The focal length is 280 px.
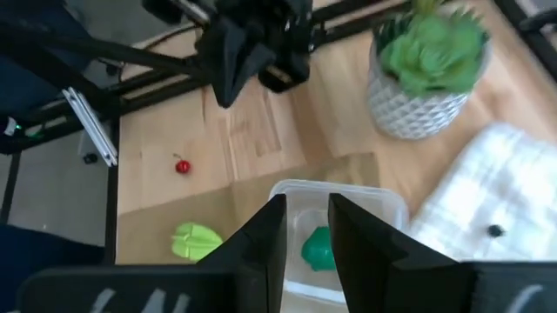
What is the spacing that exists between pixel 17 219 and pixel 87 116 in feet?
5.785

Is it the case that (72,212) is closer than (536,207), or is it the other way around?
(536,207)

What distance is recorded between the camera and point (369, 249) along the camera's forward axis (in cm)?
6.7

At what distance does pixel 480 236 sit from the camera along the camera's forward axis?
1.117ft

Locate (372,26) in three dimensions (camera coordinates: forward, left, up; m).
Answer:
(0.512, -0.162, 0.239)

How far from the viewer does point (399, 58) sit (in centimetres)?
30.5

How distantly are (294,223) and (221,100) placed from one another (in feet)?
0.731

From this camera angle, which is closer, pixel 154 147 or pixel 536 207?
pixel 536 207

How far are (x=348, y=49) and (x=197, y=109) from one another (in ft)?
1.001

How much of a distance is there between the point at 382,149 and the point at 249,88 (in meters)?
0.266

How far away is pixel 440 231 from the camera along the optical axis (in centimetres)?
35.0

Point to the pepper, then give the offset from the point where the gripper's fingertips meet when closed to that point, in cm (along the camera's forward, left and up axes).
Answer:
(317, 248), offset (24.4, -3.1, -9.5)

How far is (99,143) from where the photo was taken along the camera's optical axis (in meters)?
0.530

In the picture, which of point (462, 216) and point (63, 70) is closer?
point (462, 216)

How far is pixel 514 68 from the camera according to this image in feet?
1.401

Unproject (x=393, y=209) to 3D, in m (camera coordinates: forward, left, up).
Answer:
(0.336, -0.131, -0.062)

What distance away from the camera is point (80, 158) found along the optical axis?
1723 mm

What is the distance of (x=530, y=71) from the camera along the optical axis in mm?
420
